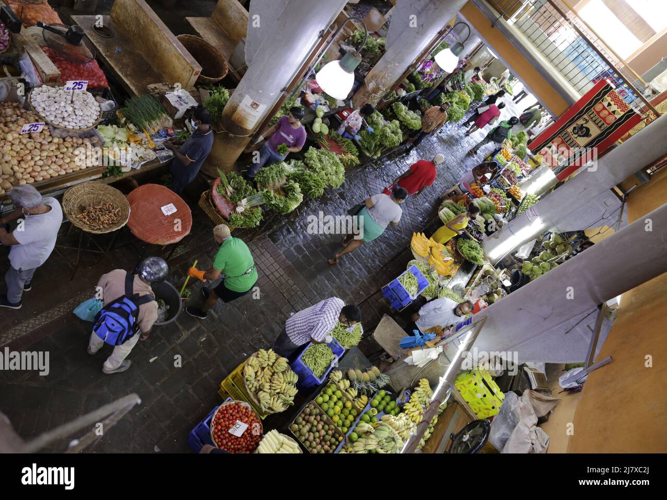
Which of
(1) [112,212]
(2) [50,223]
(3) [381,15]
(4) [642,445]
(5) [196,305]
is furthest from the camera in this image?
(3) [381,15]

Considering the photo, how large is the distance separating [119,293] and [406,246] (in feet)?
23.6

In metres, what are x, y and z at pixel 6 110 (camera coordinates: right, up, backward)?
(-4.43, 1.89, -5.80)

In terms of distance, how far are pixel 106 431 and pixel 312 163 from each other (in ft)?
20.1

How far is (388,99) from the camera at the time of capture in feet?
42.2

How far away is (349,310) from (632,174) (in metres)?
7.75

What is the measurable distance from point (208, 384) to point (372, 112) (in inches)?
340

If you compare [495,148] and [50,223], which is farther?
[495,148]

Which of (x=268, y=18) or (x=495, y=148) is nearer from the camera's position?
(x=268, y=18)

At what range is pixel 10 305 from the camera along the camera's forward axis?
549cm

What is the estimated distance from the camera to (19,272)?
16.8ft

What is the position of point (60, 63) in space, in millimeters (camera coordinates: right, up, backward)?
(-4512, 3096, -7071)

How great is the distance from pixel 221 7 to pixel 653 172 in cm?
1067

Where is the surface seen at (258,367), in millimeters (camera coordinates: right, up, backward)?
(-1055, -1665, -6012)

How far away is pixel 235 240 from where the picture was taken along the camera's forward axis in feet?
19.1

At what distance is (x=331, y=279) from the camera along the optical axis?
880cm

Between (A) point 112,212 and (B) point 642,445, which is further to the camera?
(A) point 112,212

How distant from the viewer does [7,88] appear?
235 inches

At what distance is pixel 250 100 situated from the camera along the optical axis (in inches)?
298

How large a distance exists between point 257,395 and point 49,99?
513 centimetres

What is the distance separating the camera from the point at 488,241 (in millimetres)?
11427

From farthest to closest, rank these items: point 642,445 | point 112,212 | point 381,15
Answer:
1. point 381,15
2. point 112,212
3. point 642,445

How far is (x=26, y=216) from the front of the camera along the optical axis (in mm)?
4742
